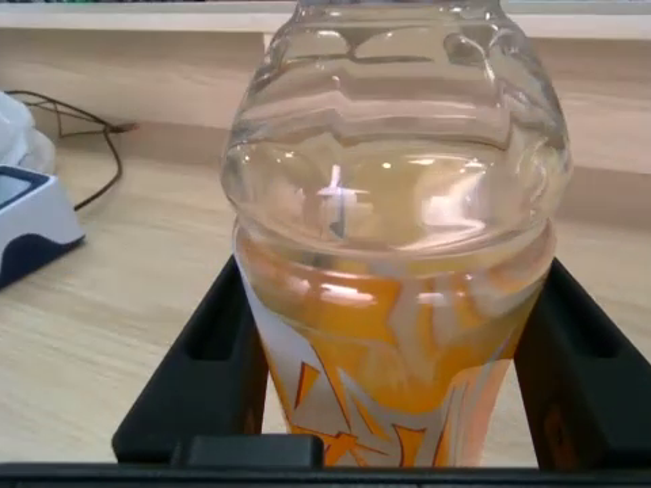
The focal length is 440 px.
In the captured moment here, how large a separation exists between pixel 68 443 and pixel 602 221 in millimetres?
468

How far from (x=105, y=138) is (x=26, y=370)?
49.6cm

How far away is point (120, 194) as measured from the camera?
557 mm

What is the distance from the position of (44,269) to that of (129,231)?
0.274 ft

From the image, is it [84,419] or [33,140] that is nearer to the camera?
[84,419]

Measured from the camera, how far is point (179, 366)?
0.080 meters

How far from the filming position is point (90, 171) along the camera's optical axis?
62.5cm

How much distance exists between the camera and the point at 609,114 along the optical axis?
46.0cm

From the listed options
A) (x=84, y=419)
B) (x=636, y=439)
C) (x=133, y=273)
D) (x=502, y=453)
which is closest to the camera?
(x=636, y=439)

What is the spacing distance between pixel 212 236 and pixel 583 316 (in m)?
0.405

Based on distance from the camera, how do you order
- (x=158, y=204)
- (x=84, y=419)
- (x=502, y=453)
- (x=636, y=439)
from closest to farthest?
(x=636, y=439), (x=502, y=453), (x=84, y=419), (x=158, y=204)

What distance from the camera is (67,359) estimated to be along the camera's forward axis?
0.334m

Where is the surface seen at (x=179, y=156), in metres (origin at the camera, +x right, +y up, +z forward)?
(-0.206, 0.124, 0.639)

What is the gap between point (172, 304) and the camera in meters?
0.373

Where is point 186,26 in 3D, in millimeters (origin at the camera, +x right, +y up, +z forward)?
(-167, 263, 541)

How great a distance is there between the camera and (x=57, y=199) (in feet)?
1.435

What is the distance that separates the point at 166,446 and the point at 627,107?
54.5 centimetres

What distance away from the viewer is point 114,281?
40.8 centimetres

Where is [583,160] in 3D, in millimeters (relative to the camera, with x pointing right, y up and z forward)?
(302, 98, 496)

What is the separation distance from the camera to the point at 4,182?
44.2cm

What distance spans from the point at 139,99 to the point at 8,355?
561mm

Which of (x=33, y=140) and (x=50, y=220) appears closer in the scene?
(x=50, y=220)

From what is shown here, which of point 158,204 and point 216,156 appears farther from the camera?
point 216,156
